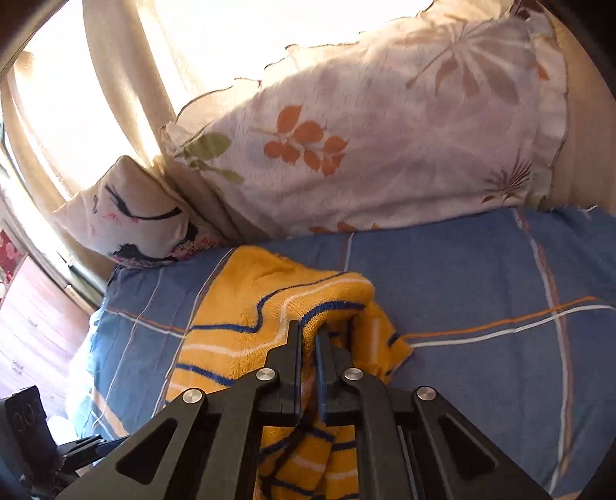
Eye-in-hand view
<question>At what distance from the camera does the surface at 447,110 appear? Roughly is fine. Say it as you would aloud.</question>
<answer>fourteen centimetres</answer>
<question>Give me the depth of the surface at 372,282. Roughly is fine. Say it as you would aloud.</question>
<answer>twenty-four centimetres</answer>
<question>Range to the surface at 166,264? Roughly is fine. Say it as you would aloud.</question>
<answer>forty-four centimetres</answer>
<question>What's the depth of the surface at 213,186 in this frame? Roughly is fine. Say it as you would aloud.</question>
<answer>thirty centimetres</answer>
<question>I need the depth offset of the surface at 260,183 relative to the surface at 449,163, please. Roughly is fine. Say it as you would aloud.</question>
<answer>eight centimetres</answer>
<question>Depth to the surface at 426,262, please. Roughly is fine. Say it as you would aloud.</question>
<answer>twenty-two centimetres</answer>
